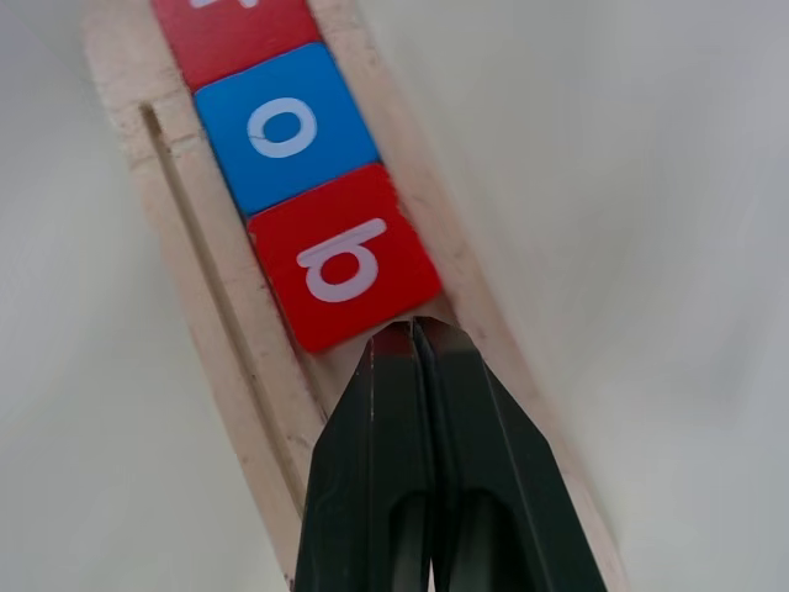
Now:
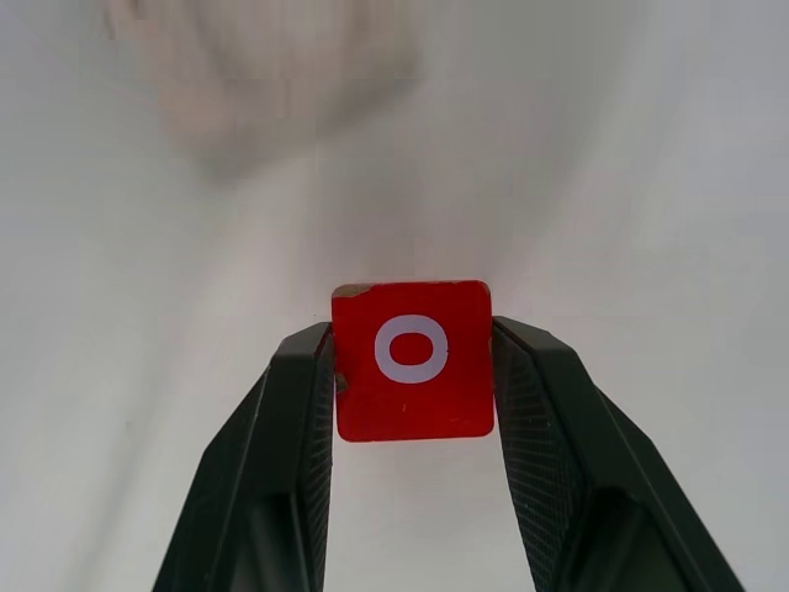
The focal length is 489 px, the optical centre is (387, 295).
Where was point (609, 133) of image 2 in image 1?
out of view
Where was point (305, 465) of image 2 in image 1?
on the gripper
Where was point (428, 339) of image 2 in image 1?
moved
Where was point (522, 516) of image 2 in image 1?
on the gripper
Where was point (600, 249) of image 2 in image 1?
out of view
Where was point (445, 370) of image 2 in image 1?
moved
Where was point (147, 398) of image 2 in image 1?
out of view
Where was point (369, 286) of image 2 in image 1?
moved
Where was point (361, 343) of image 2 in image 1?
moved
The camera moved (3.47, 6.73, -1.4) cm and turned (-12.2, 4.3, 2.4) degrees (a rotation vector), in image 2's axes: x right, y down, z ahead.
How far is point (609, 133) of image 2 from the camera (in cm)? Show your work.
In image 1: out of view, so can't triangulate
Depth ≈ 14.4 cm
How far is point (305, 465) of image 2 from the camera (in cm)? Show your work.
In image 1: it moves with the camera, so can't triangulate
Depth ≈ 6.1 cm
